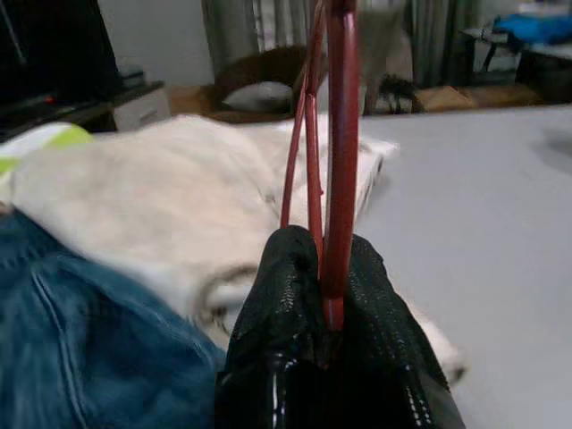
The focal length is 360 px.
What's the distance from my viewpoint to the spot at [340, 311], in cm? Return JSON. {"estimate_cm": 6.4}
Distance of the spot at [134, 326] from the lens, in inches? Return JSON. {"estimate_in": 7.0}
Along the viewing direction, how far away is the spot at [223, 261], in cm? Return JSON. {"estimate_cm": 20.5}
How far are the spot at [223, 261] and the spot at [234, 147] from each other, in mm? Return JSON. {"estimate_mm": 179}
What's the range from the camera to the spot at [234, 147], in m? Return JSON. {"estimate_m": 0.358}
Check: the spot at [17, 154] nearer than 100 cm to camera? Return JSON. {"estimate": true}
